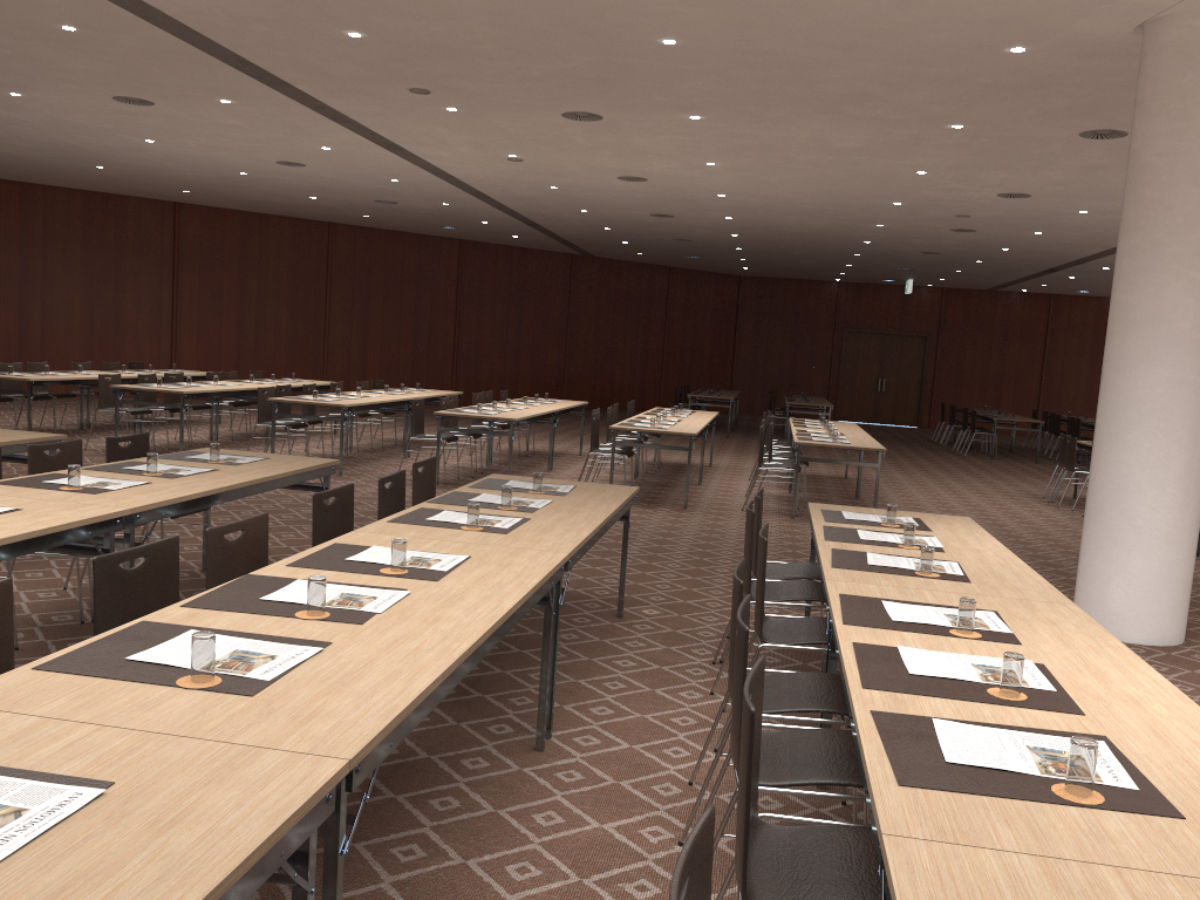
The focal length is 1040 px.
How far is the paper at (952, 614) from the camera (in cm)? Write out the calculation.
Edges: (885, 610), (1004, 622)
Physical size ≈ 42.1 cm
Size in pixels = √((1004 - 885)² + (622 - 610)²) = 120 px
Depth = focal length × physical size / size in pixels = 1040 × 42.1 / 120 = 364.9 cm
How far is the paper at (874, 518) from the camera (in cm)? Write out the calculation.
Edges: (842, 515), (917, 521)
Physical size ≈ 42.7 cm
Size in pixels = √((917 - 842)² + (521 - 515)²) = 75 px
Depth = focal length × physical size / size in pixels = 1040 × 42.7 / 75 = 592.1 cm
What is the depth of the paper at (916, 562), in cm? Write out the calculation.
Edges: (867, 558), (961, 570)
Physical size ≈ 42.4 cm
Size in pixels = √((961 - 867)² + (570 - 558)²) = 95 px
Depth = focal length × physical size / size in pixels = 1040 × 42.4 / 95 = 464.2 cm
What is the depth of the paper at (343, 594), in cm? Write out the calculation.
Edges: (261, 598), (408, 592)
Physical size ≈ 47.7 cm
Size in pixels = √((408 - 261)² + (598 - 592)²) = 147 px
Depth = focal length × physical size / size in pixels = 1040 × 47.7 / 147 = 337.5 cm
